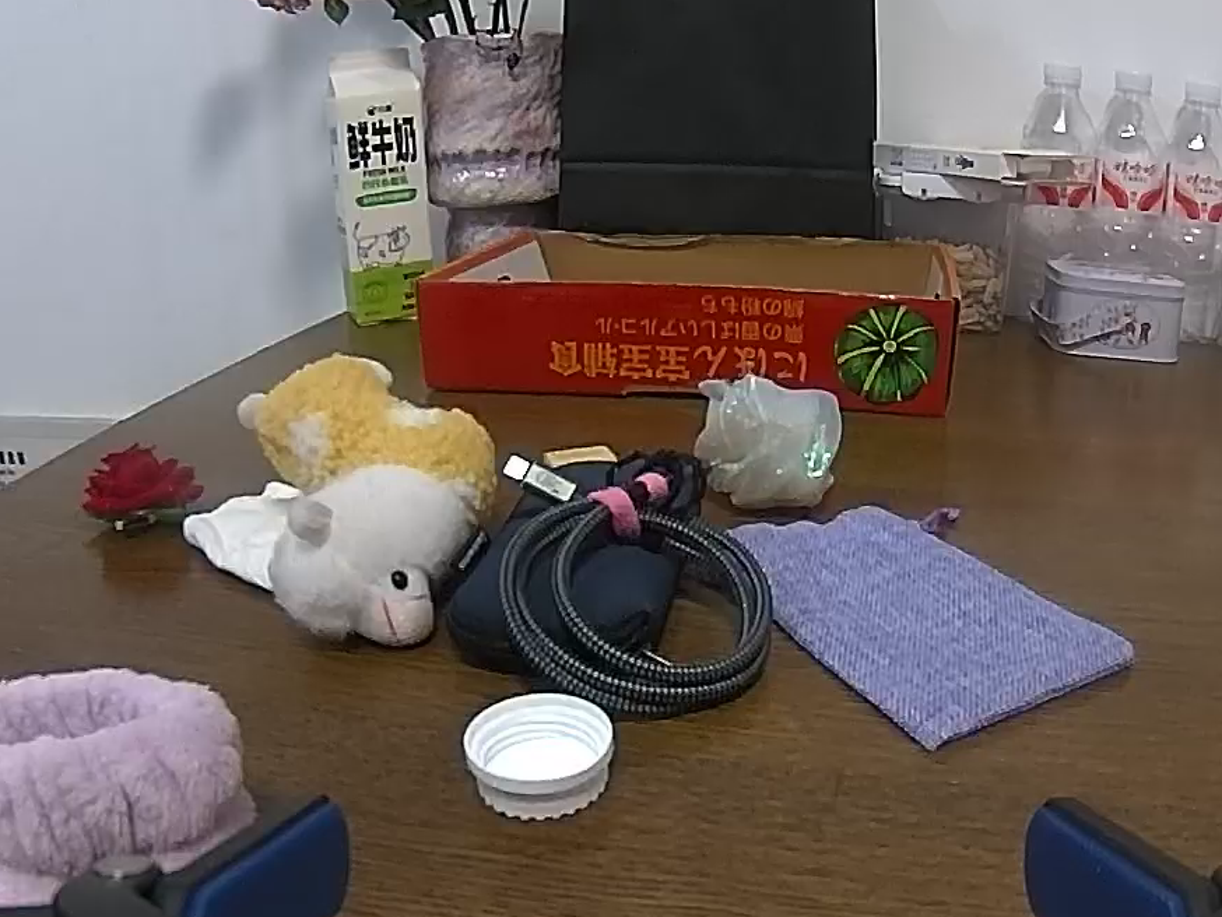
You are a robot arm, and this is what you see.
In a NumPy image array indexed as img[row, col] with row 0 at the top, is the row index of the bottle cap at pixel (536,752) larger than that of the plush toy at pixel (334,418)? yes
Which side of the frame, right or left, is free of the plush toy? right
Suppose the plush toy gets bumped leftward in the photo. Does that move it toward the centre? no
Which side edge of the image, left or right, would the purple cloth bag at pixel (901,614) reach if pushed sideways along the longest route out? left
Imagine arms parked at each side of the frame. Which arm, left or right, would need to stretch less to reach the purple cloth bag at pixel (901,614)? right
